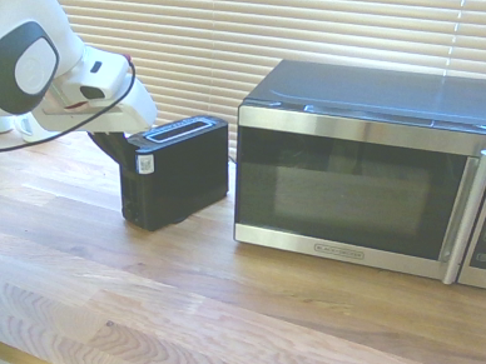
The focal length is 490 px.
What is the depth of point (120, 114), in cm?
68.5
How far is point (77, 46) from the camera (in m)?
0.628
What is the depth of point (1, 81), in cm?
52.4
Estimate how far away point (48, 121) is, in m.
0.754
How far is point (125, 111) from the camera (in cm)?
67.7
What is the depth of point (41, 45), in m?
0.554
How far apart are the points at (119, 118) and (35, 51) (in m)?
0.166
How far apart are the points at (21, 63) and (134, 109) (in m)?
0.164
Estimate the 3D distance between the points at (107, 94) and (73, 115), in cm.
11.1
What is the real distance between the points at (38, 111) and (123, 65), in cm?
17.7
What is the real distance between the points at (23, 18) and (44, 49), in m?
0.040
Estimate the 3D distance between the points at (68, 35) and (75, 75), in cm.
4.9
